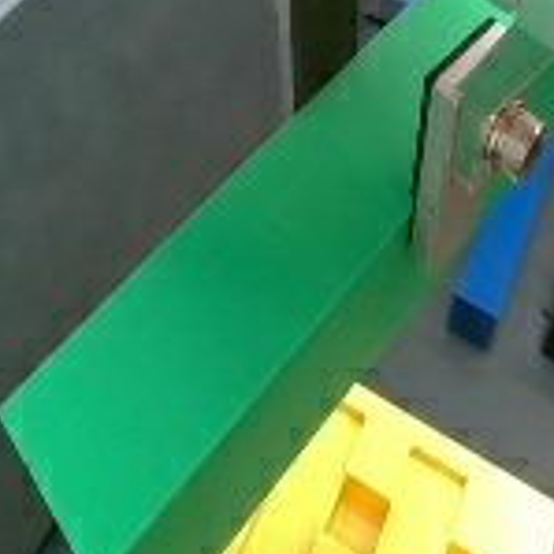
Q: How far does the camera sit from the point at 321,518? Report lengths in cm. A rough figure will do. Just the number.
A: 37
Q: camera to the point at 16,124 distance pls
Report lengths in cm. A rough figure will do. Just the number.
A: 43
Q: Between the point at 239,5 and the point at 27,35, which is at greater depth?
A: point at 239,5
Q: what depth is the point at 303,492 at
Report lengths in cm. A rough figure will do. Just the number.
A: 38
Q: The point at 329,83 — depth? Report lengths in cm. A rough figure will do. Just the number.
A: 16
